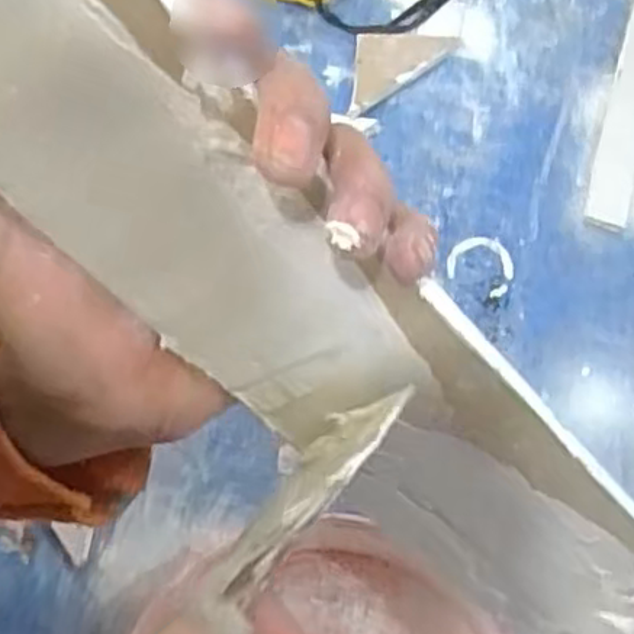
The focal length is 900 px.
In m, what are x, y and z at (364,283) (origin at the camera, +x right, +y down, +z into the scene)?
(0.013, -0.010, 0.247)

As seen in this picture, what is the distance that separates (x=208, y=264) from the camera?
0.245 meters

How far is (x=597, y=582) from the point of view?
1.105 ft

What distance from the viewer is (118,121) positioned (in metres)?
0.214

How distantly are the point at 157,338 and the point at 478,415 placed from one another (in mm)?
100

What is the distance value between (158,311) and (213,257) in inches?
0.99

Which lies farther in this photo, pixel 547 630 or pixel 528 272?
pixel 528 272

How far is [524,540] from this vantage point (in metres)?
0.319

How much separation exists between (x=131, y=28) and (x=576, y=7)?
0.523 meters

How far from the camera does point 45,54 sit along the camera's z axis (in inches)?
7.97

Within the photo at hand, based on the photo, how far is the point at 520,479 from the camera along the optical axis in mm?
298

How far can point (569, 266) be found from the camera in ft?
1.863

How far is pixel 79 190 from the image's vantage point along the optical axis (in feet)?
0.752

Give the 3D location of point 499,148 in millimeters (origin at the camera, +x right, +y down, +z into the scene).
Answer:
(121, -113, 589)

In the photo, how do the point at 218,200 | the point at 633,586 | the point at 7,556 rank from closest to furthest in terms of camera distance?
1. the point at 218,200
2. the point at 633,586
3. the point at 7,556

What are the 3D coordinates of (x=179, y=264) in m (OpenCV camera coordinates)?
(-0.038, -0.015, 0.245)

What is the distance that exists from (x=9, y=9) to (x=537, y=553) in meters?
0.245

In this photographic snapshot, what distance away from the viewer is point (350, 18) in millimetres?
619

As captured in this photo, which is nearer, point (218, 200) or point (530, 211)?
point (218, 200)

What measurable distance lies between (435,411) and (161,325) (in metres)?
0.087

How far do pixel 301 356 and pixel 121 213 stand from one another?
0.223ft

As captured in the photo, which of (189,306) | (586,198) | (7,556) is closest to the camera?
(189,306)

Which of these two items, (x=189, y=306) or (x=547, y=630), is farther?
(x=547, y=630)
